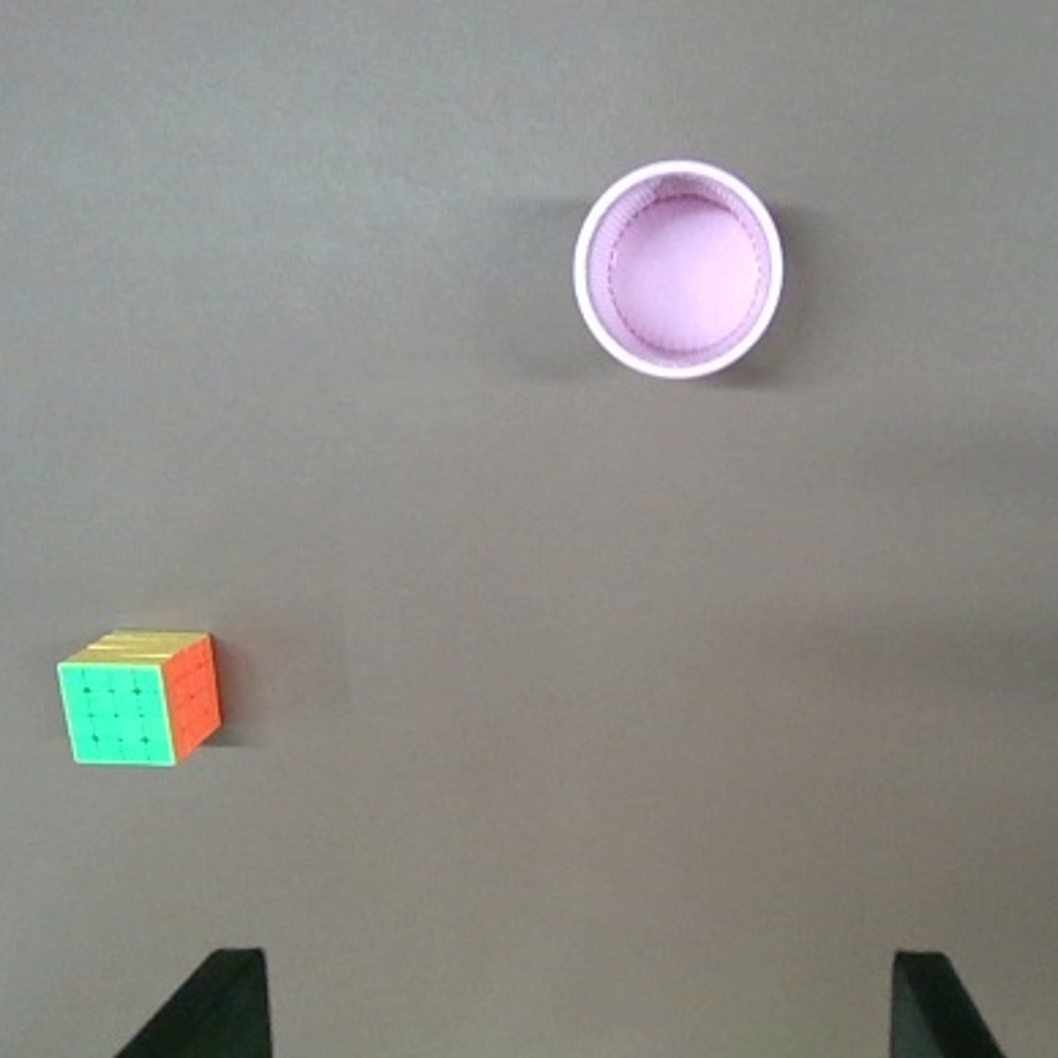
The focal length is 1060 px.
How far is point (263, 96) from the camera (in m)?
0.531
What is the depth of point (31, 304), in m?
0.570
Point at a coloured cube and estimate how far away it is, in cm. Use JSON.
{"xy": [137, 691], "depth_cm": 57.1}
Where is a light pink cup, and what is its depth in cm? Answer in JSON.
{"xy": [677, 268], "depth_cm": 53.9}
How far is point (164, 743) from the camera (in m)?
0.581
